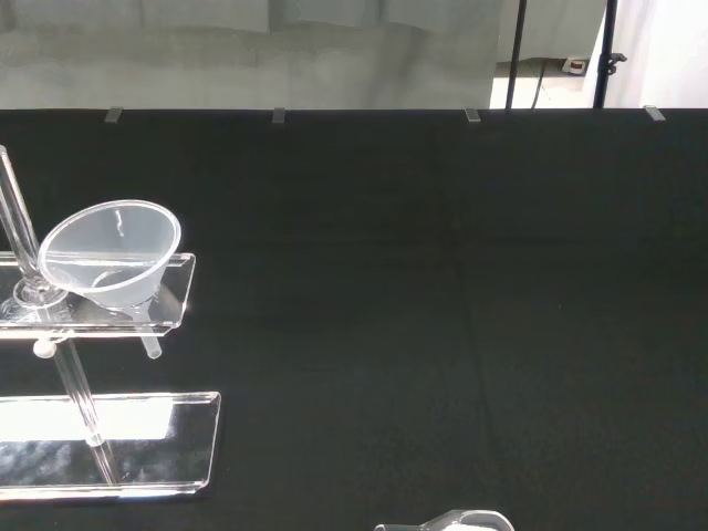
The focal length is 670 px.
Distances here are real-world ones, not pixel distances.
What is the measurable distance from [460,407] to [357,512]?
14.0cm

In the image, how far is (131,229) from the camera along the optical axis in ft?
1.554

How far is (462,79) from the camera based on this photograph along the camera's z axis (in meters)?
1.101

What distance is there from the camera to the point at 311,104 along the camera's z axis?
1.117m

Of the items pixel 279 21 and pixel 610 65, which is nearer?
pixel 279 21

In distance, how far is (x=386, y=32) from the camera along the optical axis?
105.3 centimetres

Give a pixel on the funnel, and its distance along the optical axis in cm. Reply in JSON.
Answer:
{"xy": [111, 253], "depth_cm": 47.7}

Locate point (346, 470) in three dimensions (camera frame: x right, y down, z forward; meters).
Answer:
(-0.009, 0.170, 0.562)

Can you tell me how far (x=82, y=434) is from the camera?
1.909 feet

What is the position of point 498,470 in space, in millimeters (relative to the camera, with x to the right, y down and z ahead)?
(118, 170, 566)

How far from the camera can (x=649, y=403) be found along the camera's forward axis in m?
0.625

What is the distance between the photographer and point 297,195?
0.866m

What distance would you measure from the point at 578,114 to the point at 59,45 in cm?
80.6

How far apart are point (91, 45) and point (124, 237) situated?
703 mm

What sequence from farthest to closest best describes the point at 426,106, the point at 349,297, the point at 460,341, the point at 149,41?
the point at 426,106 → the point at 149,41 → the point at 349,297 → the point at 460,341

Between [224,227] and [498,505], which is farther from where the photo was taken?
[224,227]

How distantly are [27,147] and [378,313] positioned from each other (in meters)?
0.571

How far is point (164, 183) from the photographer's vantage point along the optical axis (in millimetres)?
881
